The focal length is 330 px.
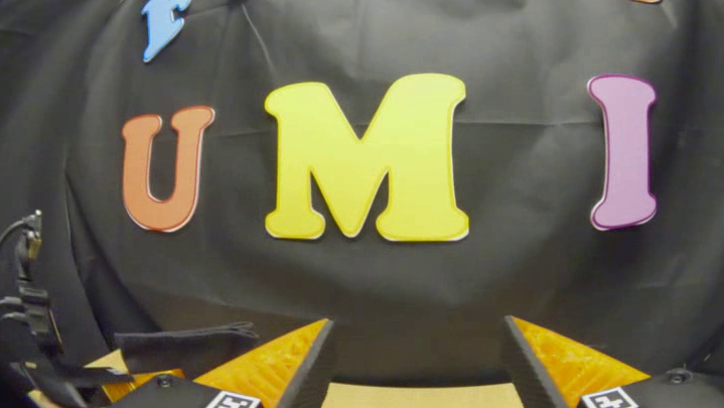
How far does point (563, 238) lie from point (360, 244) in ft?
1.21

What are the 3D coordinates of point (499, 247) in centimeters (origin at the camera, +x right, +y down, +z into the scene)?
(23.7, 8.8, 51.9)

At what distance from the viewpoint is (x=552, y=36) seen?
47.1 centimetres

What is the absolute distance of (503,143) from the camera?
0.50 m

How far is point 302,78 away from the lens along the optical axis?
0.59m

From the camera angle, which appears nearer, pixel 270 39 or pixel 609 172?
pixel 609 172

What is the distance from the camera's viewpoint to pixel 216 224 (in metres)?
0.66

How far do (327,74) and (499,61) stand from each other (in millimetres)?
329

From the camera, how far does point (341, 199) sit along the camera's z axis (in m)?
0.58

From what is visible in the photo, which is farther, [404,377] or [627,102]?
[404,377]

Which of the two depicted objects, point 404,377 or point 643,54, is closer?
point 643,54

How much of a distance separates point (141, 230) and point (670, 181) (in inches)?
47.04

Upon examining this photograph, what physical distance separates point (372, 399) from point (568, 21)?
104.5 cm

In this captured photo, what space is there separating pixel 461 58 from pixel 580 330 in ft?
2.22

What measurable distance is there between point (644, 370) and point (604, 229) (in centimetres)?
51.1

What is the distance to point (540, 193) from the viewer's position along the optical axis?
0.49 m

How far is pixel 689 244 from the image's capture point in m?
0.41

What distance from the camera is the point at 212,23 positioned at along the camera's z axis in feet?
2.14

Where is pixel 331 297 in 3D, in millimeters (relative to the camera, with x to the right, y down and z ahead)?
(-64, 207, 608)

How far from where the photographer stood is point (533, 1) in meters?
0.48

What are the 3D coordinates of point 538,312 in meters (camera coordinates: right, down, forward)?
(0.334, 0.249, 0.531)
